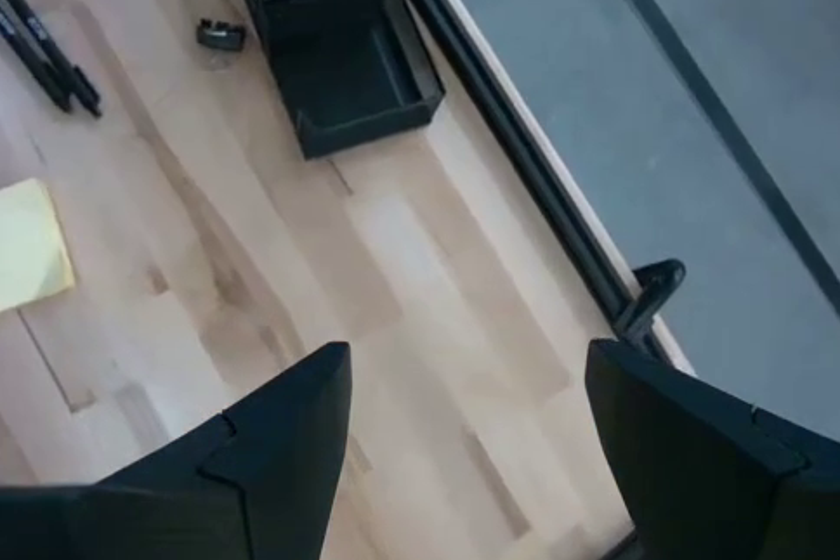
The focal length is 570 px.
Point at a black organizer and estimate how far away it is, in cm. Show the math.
Pixel: (358, 84)
Edge pixels: (272, 68), (409, 14)
Apparent size = √((409 − 272)² + (68 − 14)²) = 147 px
Actual size ≈ 11.3 cm
Distance from the camera = focal length × actual size ÷ apparent size = 570 × 11.3 ÷ 147 = 43.8 cm
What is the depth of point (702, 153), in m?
1.526
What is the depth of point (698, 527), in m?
0.073
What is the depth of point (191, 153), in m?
0.404
